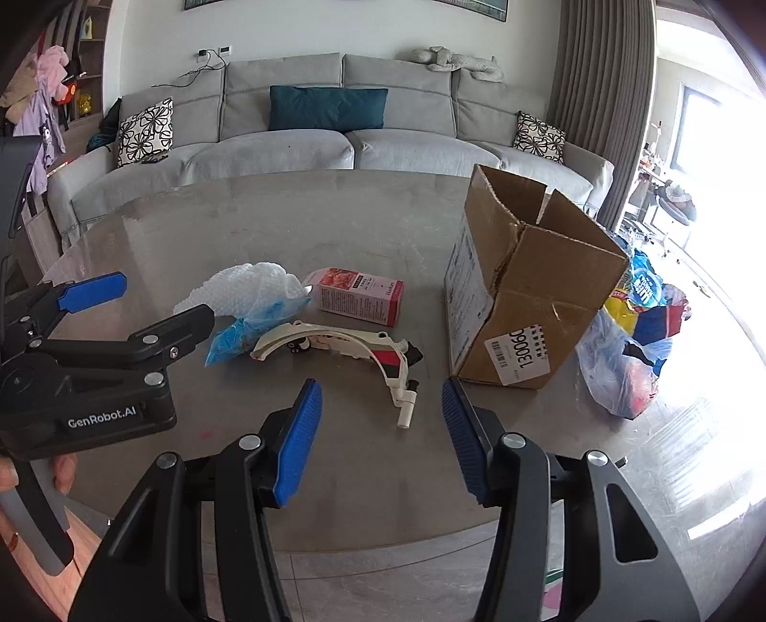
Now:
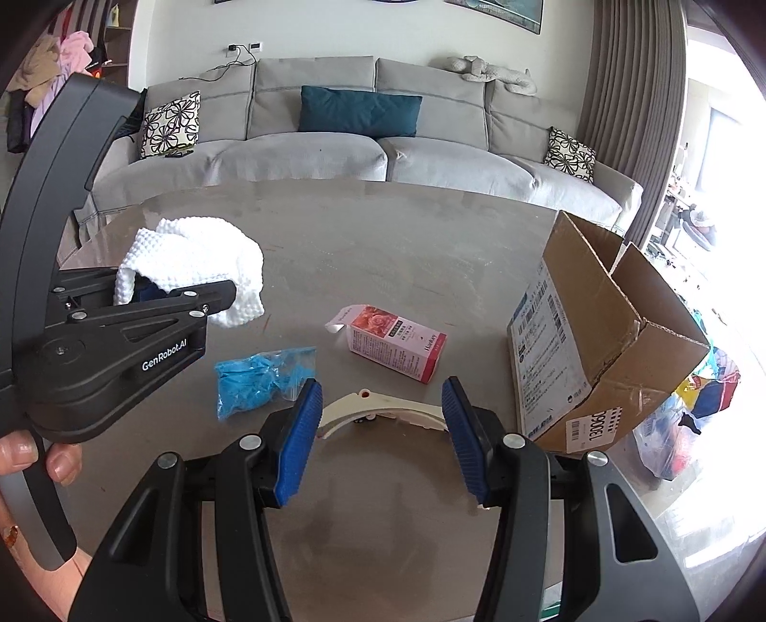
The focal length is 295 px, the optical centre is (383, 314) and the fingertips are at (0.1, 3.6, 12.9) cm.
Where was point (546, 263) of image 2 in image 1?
[465, 211]
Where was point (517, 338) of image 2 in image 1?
[449, 284]
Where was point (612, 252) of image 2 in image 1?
[539, 200]
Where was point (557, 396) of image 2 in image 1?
[471, 317]
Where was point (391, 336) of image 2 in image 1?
[355, 287]
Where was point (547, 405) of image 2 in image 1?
[466, 329]
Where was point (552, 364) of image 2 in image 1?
[467, 293]
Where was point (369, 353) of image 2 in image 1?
[338, 308]
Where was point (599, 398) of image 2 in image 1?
[508, 312]
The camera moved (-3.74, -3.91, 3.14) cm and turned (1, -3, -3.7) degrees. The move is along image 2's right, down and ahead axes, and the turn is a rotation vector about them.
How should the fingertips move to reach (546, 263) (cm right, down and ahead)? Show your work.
Same point in image 1: (465, 211)
Lens distortion: too large to triangulate
Depth by eye ≈ 20.1 cm
Right of the camera ≈ 12.6 cm
Down from the camera ≈ -4.0 cm
Offset = (right, down, depth) - fingertips = (12.6, -4.0, 20.1) - (0.1, 3.6, 12.9) = (12.5, -7.6, 7.2) cm
Between the fingers? no
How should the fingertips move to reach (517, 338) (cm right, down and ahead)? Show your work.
Same point in image 1: (449, 284)
Lens distortion: too large to triangulate
Depth by eye ≈ 23.4 cm
Right of the camera ≈ 11.5 cm
Down from the camera ≈ 2.1 cm
Offset = (right, down, depth) - fingertips = (11.5, 2.1, 23.4) - (0.1, 3.6, 12.9) = (11.4, -1.5, 10.5) cm
Between the fingers? no
